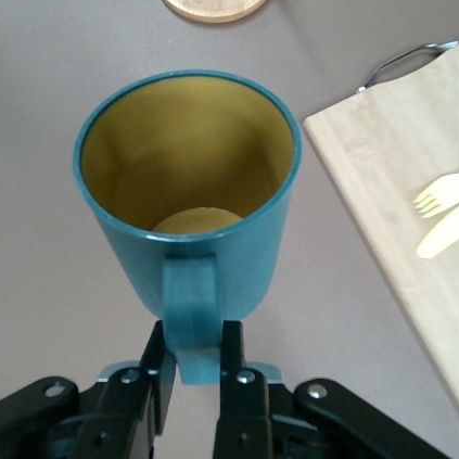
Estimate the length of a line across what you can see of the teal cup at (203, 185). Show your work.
True size ~ 10.1 cm
Edge pixels: (146, 78), (263, 296)
Size in the image = sqrt((263 - 146)**2 + (296 - 78)**2) = 247 px
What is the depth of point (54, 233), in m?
0.407
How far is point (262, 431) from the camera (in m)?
0.089
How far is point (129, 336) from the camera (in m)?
0.390
